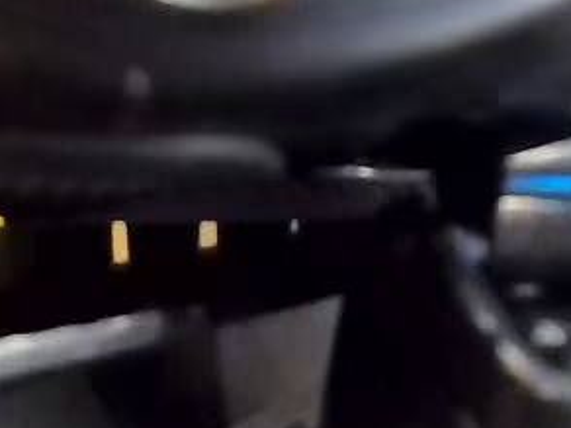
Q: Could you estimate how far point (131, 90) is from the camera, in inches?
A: It's about 1.9 inches away.
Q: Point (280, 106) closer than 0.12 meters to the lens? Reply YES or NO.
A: YES
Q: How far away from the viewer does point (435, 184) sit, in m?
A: Roughly 0.057 meters from the viewpoint.
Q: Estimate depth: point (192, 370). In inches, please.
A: It's 2.9 inches away.
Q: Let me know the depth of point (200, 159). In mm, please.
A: 54 millimeters or so.
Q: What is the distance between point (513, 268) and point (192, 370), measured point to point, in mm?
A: Roughly 43 millimeters in a straight line.
